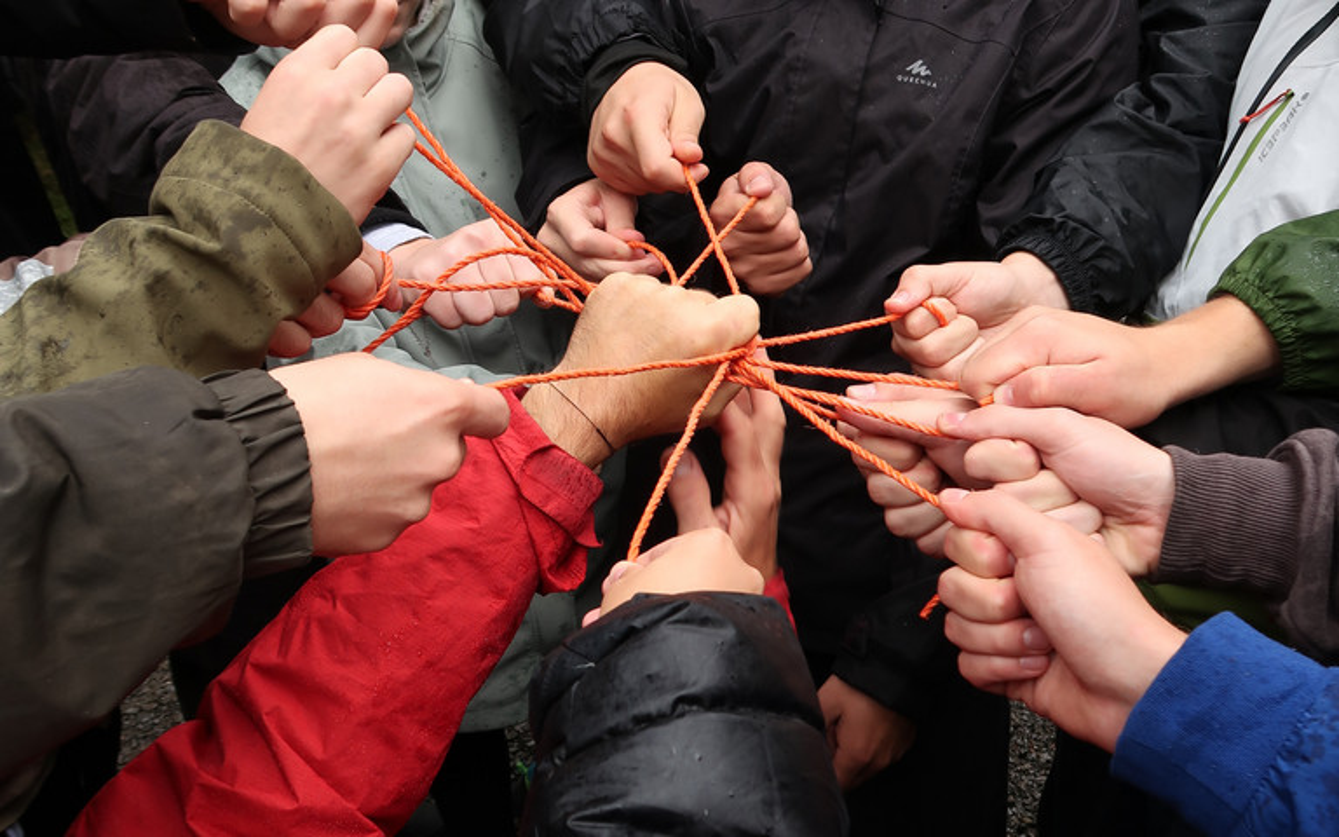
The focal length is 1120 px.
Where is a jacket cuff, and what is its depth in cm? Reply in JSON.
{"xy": [271, 468], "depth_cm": 55.6}
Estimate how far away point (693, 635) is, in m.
0.54
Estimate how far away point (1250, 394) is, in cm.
78.6
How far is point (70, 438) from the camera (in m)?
0.51
